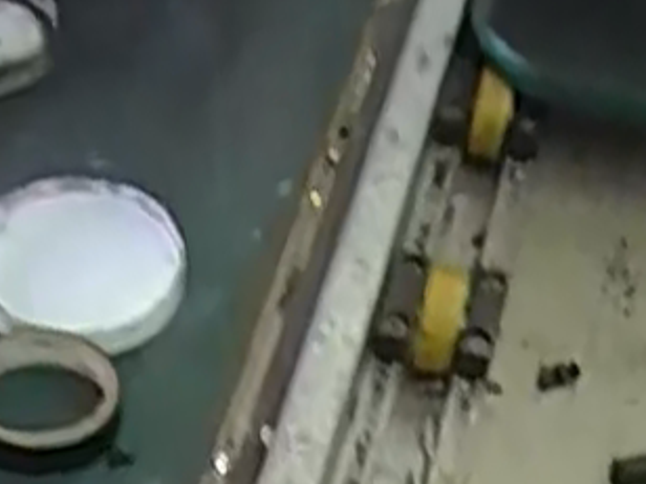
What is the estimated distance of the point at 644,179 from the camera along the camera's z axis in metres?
0.800

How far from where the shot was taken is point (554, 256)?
750 mm

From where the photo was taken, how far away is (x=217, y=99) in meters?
0.799

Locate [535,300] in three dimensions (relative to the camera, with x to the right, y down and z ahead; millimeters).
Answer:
(100, 28, 724)

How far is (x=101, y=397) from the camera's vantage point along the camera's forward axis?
0.550 meters

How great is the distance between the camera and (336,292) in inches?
24.90

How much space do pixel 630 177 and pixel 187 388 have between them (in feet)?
1.074

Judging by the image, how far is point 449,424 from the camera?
2.121ft

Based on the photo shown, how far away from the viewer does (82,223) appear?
2.079 feet

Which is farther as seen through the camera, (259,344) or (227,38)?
(227,38)

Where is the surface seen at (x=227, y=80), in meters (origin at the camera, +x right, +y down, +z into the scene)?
(-0.051, -0.085, 0.794)

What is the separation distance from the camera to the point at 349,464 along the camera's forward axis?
0.610 meters

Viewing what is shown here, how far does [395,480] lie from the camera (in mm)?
642

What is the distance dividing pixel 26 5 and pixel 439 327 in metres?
0.263

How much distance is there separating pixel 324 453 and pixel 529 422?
135 mm

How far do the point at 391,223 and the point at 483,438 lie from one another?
0.339 ft

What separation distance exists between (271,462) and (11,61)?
0.805ft

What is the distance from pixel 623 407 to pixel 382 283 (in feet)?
0.459

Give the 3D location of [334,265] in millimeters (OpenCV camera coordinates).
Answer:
(5, 10, 639)
